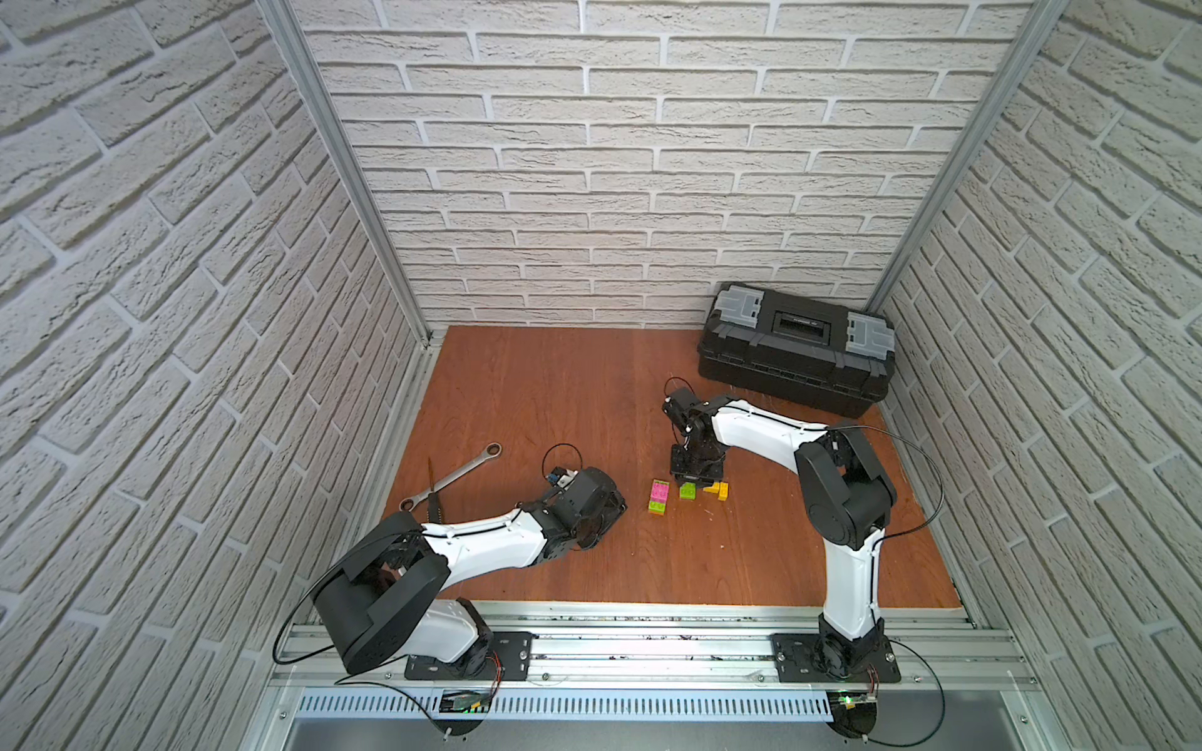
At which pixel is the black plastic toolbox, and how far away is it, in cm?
(818, 355), 96.6 cm
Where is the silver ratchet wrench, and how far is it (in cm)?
(493, 452), 99.2 cm
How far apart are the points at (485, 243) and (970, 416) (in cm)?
107.3
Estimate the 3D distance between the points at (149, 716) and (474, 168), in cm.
95.0
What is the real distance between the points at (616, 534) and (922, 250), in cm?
91.0
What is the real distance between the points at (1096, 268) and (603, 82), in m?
0.80
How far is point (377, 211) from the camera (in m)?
0.98
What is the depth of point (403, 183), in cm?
94.1
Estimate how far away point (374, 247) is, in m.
1.02
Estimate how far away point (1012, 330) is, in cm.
77.1
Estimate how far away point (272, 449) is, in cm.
72.4
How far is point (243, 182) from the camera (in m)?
0.65
